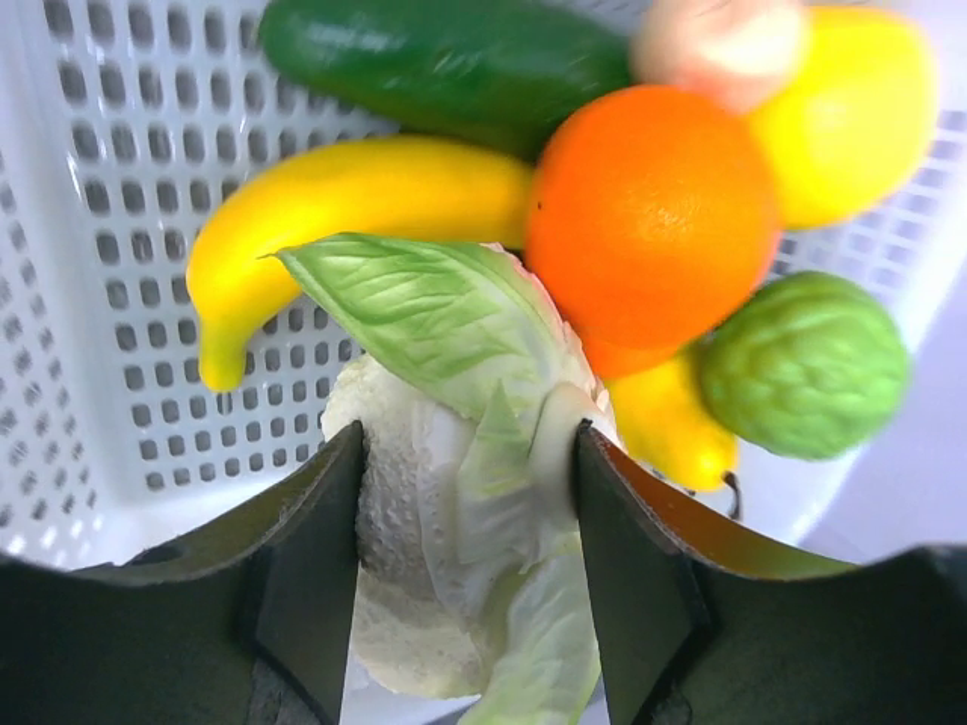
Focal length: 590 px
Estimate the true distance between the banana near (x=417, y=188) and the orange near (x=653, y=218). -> about 7.4 centimetres
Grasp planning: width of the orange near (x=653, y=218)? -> about 7.0 centimetres
